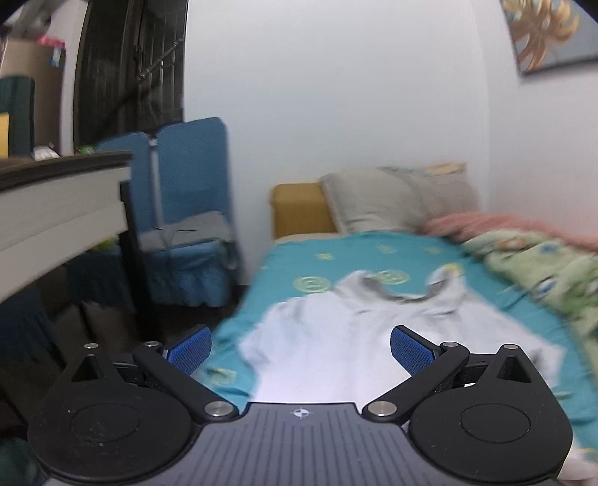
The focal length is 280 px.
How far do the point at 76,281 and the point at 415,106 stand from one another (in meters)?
1.680

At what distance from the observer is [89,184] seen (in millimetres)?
441

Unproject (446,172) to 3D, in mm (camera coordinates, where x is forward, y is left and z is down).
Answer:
(1072, -639, -388)

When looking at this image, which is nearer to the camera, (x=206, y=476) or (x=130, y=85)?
(x=206, y=476)

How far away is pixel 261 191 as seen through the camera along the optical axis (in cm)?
123.1

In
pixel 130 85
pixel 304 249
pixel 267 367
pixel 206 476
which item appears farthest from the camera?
pixel 130 85

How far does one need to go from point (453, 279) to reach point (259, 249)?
967mm

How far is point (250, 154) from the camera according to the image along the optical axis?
117.9 centimetres

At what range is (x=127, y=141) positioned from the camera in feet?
3.556

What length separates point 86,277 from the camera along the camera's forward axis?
2.890 feet

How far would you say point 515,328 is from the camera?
1.308ft

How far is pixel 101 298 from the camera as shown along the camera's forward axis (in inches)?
36.56

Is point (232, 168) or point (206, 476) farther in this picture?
point (232, 168)

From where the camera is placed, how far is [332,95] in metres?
1.081

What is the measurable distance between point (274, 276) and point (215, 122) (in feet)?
2.839

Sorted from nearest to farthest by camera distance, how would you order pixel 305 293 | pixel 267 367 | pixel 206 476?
pixel 206 476 < pixel 267 367 < pixel 305 293

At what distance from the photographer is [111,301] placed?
0.937 m

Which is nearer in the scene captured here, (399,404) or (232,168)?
(399,404)

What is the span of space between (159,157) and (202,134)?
0.779 feet

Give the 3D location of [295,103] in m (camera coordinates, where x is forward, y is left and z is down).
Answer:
(1.097, 0.028, -0.693)

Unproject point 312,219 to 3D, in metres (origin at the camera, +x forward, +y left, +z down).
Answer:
(1.093, -0.043, -0.162)

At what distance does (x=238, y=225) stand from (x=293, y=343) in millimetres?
983

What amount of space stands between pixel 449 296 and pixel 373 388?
10.67 inches
